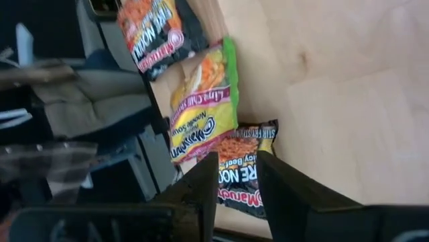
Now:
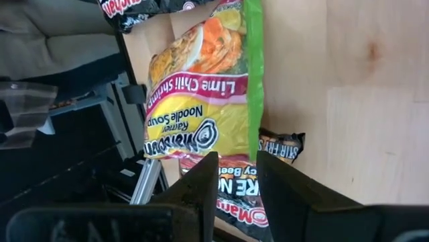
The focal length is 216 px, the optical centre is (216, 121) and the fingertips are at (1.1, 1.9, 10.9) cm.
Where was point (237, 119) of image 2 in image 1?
[226, 111]
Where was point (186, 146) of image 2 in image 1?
[198, 138]
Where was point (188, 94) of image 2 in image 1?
[195, 106]
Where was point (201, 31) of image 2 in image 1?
[200, 67]
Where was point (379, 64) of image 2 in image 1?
[310, 64]
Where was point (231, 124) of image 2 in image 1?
[223, 114]
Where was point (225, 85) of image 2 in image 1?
[217, 94]
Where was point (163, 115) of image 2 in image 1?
[181, 125]
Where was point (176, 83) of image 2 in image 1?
[188, 102]
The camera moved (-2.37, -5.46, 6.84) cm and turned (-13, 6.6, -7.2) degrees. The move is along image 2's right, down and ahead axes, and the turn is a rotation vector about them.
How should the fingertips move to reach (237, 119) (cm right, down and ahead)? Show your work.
Same point in image 1: (226, 111)
Lens distortion: small
With the camera's turn undone = (226, 111) rotated by (13, -6.6, 7.2) degrees = (205, 60)
Disparity in y = 60 - 119 = -59 px
Pixels from centre = 60 - 121 = -61 px
Depth = (focal length · move down - pixels from centre · move ahead) / disparity = (216 · (-5.46) - (-61) · 6.84) / (-59) = (-1179.36 - (-417.24)) / (-59) = -762.12 / (-59) = 12.9 cm
Right of the camera = (x - centre x) · depth / focal length = (237 - 216) · 12.9 / 216 = 1.3 cm
Down from the camera = (y - centre y) · depth / focal length = (119 - 121) · 12.9 / 216 = -0.1 cm
Offset = (right, down, depth) - fingertips = (1.3, -0.1, 12.9) - (1.1, 1.9, 10.9) = (0.2, -2.0, 2.0) cm
Would closing now pinch that exact spot? no
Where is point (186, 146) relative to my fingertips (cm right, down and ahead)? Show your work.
Same point in image 1: (198, 138)
Lens distortion: small
With the camera's turn undone = (198, 138) rotated by (13, -6.6, 7.2) degrees = (173, 85)
Disparity in y = 85 - 146 = -61 px
Pixels from centre = 85 - 121 = -36 px
Depth = (focal length · move down - pixels from centre · move ahead) / disparity = (216 · (-5.46) - (-36) · 6.84) / (-61) = (-1179.36 - (-246.24)) / (-61) = -933.12 / (-61) = 15.3 cm
Right of the camera = (x - centre x) · depth / focal length = (186 - 216) · 15.3 / 216 = -2.1 cm
Down from the camera = (y - centre y) · depth / focal length = (146 - 121) · 15.3 / 216 = 1.8 cm
Offset = (right, down, depth) - fingertips = (-2.1, 1.8, 15.3) - (1.1, 1.9, 10.9) = (-3.2, -0.1, 4.4) cm
Would closing now pinch that exact spot? no
